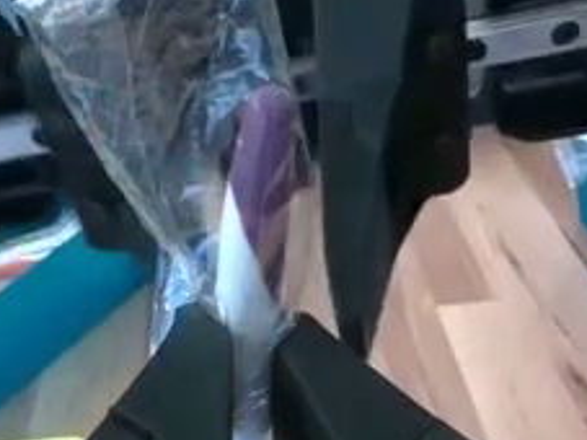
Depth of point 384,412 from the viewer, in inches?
Point 384,412 sits about 3 in away.
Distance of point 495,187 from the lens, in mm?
589 mm from the camera.
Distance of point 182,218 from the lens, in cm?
The camera is 11 cm from point 182,218.
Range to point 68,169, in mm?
The camera is 193 mm from point 68,169.
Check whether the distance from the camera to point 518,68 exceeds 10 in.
no
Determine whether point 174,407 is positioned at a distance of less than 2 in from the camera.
no
